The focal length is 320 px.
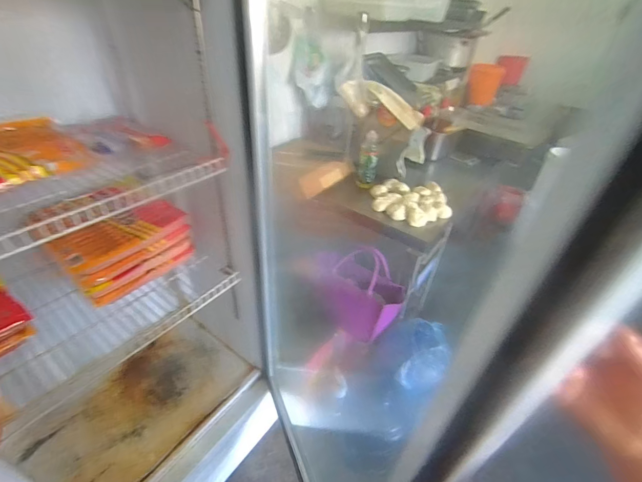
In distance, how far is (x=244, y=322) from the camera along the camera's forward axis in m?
1.038

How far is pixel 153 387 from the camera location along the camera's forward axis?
1.058 meters

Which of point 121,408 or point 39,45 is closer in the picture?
point 39,45

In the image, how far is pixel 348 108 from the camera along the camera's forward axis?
133.8 cm

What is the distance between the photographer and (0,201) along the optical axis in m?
0.529

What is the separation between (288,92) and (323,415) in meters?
1.369

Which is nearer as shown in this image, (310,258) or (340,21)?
(310,258)

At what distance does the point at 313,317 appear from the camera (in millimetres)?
1219

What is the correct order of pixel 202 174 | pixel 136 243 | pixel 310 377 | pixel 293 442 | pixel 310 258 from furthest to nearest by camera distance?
pixel 310 377, pixel 310 258, pixel 293 442, pixel 136 243, pixel 202 174

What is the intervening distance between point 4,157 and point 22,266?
367 mm

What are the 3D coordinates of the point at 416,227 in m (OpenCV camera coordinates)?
(0.341, -0.048, 1.145)

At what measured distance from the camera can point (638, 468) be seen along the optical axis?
0.830 feet

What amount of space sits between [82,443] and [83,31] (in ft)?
3.465

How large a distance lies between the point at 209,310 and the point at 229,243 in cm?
37.3

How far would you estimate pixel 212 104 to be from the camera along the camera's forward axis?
0.630 metres

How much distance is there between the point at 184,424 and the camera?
3.194ft

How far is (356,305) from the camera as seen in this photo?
3.898 feet

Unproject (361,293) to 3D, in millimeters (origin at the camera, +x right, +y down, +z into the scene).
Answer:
(148, 187, 1158)

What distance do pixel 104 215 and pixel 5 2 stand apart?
0.513 metres

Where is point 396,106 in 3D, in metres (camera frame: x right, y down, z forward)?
(0.276, -0.489, 1.179)

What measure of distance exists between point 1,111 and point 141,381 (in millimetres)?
839

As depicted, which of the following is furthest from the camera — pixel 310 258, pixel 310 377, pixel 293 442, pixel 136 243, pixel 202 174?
pixel 310 377

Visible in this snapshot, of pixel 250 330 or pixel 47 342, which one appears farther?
pixel 250 330
